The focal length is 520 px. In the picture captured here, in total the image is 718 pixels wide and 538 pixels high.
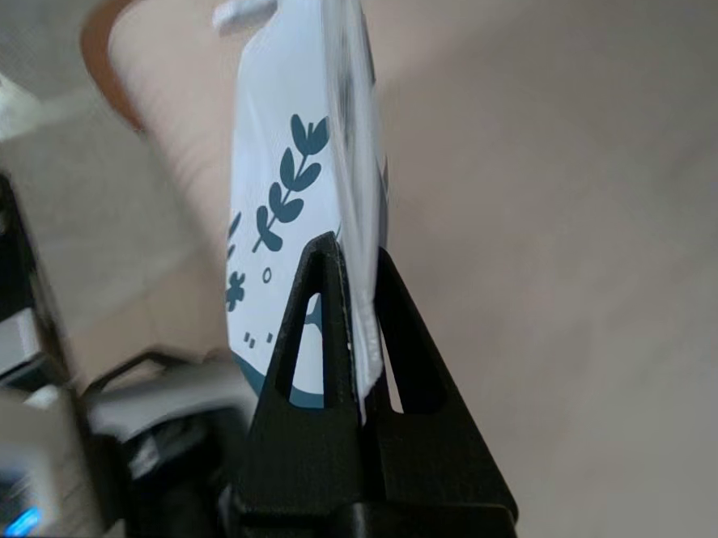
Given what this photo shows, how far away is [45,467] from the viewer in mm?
385

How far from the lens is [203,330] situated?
1137 mm

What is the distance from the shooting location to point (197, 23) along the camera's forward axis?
0.362 meters

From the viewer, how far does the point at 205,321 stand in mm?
1145

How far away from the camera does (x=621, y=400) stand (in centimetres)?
21.4

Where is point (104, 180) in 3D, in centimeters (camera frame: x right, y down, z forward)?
(-71.5, -25.2, 139.2)

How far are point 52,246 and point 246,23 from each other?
1.253m

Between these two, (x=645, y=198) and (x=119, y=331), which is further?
(x=119, y=331)

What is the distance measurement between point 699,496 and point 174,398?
2.410ft

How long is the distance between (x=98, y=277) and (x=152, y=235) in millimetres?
177

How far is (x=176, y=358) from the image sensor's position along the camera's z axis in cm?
85.6

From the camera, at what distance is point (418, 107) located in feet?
0.972

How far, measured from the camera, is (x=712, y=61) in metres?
0.267

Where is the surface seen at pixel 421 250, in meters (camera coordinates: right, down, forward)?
(0.030, -0.009, 0.259)

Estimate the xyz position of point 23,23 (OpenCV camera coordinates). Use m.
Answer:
(-1.269, -0.930, 1.821)

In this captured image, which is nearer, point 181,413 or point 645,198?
point 645,198

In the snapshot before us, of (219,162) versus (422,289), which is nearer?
(422,289)

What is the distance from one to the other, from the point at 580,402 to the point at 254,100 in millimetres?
170

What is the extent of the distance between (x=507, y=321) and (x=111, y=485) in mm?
405

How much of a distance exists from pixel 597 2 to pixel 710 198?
13.2 cm

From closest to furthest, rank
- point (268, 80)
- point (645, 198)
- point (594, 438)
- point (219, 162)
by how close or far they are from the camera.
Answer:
point (268, 80)
point (594, 438)
point (645, 198)
point (219, 162)

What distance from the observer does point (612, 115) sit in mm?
267

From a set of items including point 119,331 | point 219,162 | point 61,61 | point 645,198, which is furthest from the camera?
point 61,61
